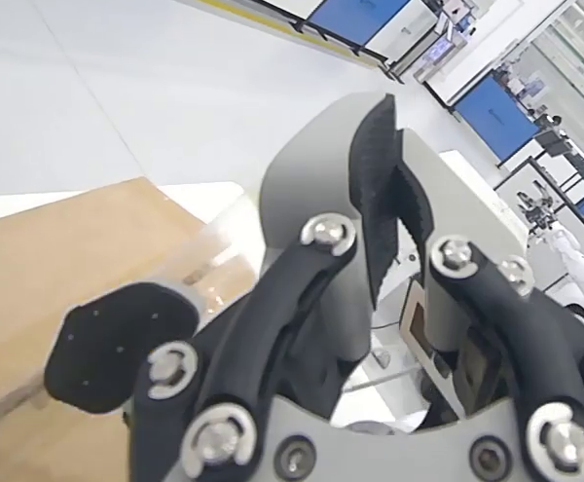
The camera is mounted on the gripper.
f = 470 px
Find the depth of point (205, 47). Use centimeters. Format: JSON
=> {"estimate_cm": 265.7}
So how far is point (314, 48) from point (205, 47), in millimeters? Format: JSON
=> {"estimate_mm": 1918}
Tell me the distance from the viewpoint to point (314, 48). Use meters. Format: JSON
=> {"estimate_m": 4.290}
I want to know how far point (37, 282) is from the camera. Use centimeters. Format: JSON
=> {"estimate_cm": 36.6}
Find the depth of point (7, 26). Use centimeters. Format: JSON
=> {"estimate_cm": 167.0}
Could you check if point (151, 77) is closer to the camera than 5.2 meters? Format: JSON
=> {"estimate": true}
